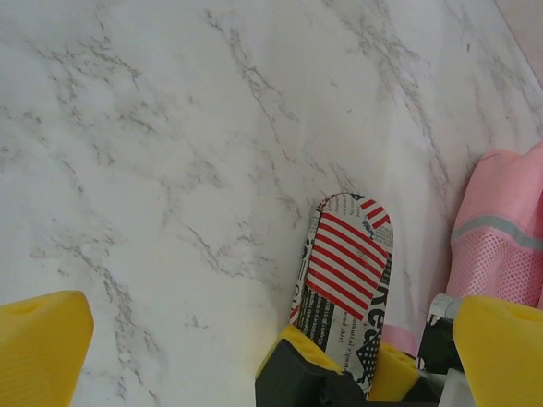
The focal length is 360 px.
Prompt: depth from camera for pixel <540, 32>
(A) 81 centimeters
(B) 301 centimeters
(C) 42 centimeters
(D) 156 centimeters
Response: C

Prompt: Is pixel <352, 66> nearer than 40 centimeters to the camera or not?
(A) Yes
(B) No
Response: A

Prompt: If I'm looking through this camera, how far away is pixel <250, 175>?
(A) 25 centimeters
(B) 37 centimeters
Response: A

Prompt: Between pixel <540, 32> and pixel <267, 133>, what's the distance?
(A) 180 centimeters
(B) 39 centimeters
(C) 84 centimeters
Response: B

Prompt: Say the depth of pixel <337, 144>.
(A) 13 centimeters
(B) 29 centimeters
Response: B

